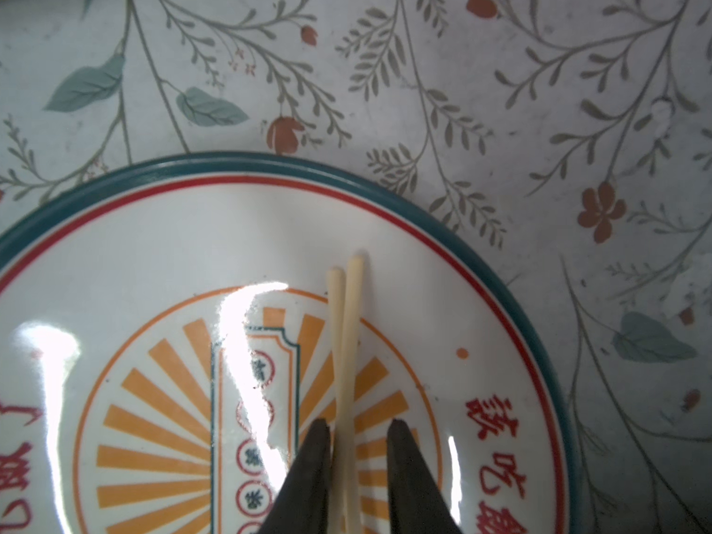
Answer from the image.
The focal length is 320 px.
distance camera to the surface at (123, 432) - 10.7cm
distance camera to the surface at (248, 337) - 10.7cm
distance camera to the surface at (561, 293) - 11.6cm
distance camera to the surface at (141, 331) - 10.3cm
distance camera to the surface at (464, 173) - 11.1cm
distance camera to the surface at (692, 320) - 11.8cm
